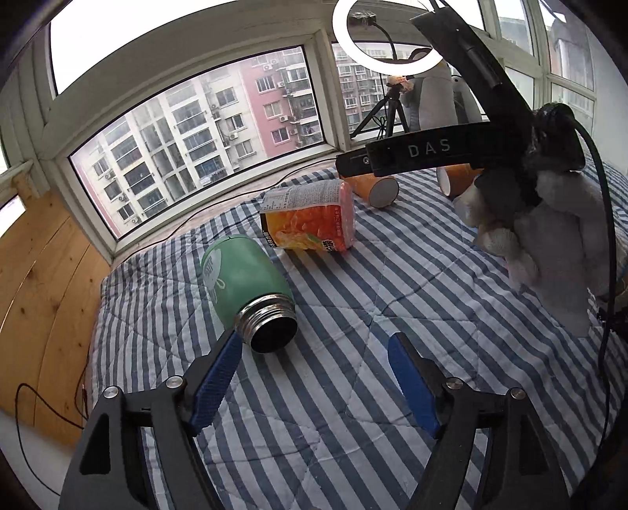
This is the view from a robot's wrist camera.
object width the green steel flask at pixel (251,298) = 7.1 cm
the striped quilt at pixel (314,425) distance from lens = 16.4 cm
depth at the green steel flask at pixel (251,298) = 19.3 cm
